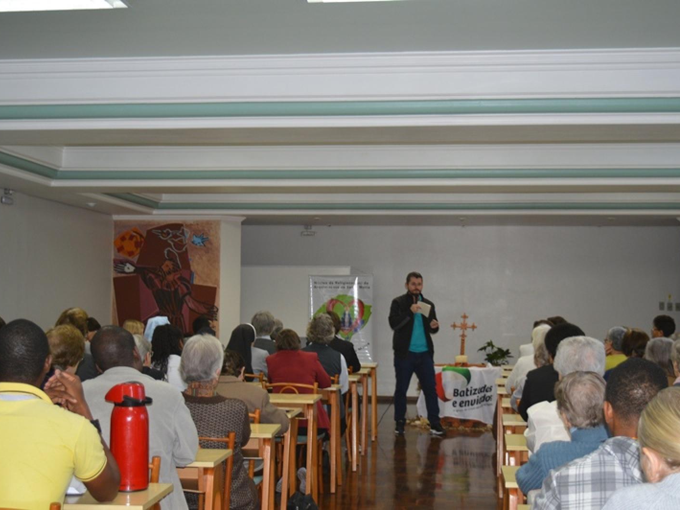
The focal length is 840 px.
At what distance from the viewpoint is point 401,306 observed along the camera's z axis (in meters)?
9.02

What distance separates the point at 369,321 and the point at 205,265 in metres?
2.66

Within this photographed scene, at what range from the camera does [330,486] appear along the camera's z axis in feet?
20.6

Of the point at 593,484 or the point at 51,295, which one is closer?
the point at 593,484

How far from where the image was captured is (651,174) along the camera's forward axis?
23.5 ft

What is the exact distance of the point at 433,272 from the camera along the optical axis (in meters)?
12.5

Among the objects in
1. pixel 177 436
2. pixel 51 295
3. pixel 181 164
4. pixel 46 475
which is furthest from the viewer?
pixel 51 295

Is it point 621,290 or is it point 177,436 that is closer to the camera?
point 177,436

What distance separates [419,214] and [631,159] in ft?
9.91

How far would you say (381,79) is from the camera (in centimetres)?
488

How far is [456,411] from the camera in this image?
9.31 meters

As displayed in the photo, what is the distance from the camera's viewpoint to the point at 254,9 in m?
4.10

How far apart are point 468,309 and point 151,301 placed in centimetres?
465

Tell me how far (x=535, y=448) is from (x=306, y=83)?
2.47 meters

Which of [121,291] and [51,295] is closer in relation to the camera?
[51,295]

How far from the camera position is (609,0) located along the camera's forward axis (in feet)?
13.0

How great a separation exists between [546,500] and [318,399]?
3052 millimetres

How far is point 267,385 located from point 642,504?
167 inches

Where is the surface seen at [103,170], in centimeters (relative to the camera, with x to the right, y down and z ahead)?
(-218, -78, 768)

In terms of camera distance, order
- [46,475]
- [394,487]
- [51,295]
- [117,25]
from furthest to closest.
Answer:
[51,295], [394,487], [117,25], [46,475]

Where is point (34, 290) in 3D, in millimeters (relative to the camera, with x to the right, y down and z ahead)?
(-3211, 375, 8777)

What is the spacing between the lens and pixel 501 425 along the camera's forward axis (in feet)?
20.9

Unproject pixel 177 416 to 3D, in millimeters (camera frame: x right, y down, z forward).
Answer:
(-669, 664, 3433)
